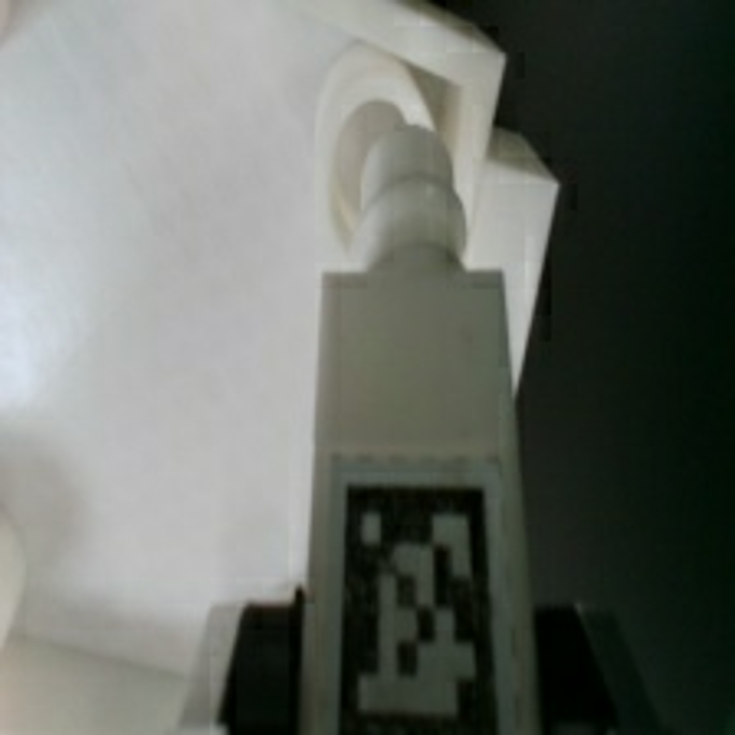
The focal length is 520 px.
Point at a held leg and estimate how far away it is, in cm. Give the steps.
Position in the image: (415, 428)
Opposite edges: (316, 429), (513, 429)
Apparent size = 513 - 316 = 197 px
Actual size ≈ 2.8 cm
Depth = focal length × actual size / apparent size = 520 × 2.8 / 197 = 7.4 cm
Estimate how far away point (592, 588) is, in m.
0.210
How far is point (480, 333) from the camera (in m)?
0.079
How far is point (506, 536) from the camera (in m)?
0.070
